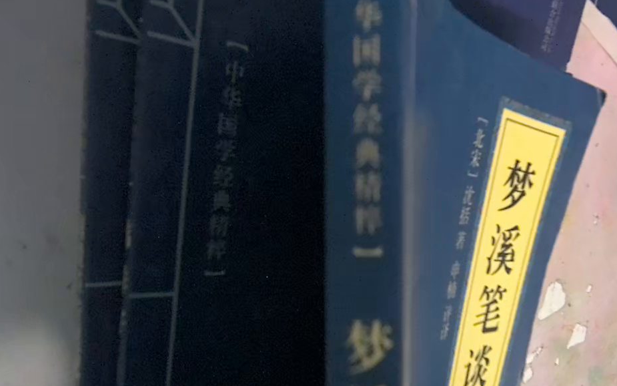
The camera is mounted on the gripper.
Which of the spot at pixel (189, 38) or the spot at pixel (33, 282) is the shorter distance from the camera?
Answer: The spot at pixel (189, 38)
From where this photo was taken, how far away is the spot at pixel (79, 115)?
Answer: ~0.118 meters
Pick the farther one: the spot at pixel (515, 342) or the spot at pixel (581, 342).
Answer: The spot at pixel (581, 342)
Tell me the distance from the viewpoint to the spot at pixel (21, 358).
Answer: ~0.121 meters
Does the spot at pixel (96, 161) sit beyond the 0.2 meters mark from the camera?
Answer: No
